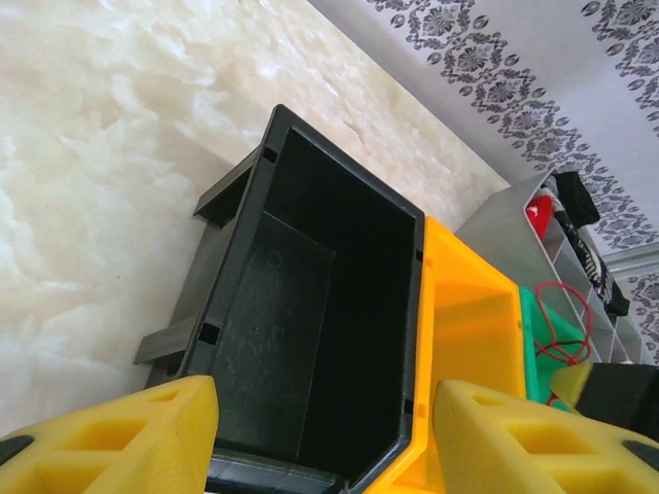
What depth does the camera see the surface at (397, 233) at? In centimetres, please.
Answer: 26.3 cm
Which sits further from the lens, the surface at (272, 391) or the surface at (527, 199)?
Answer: the surface at (527, 199)
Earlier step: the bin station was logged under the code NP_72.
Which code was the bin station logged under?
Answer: NP_72
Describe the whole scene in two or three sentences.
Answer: Black, orange and green plastic bins stand in a row beside a cream, marbled surface, with yellow gripper fingers reaching in from the bottom of the view. A red cord hangs over the green bin, and a grey container holding red and black items sits behind it. A pale area with a dark ornamental pattern fills the upper right.
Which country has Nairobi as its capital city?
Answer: Nairobi is the capital of Kenya.
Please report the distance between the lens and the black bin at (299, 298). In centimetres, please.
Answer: 27.5 cm
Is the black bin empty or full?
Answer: The black bin is empty.
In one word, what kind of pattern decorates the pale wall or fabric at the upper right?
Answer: Floral
